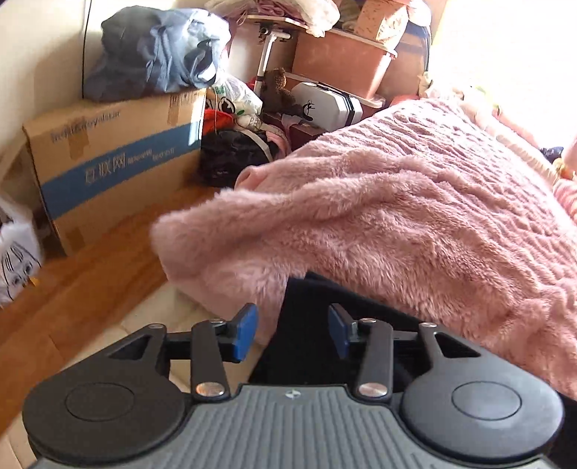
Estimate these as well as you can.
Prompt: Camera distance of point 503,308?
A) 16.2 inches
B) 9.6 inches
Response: B

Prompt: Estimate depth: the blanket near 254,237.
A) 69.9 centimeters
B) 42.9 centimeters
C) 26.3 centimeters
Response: C

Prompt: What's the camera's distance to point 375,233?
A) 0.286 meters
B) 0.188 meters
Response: A

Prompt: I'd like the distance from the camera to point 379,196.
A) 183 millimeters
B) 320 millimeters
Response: B

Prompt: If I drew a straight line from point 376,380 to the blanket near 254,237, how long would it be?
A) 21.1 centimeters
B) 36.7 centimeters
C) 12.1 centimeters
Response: A

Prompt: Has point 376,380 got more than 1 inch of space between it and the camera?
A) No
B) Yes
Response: B

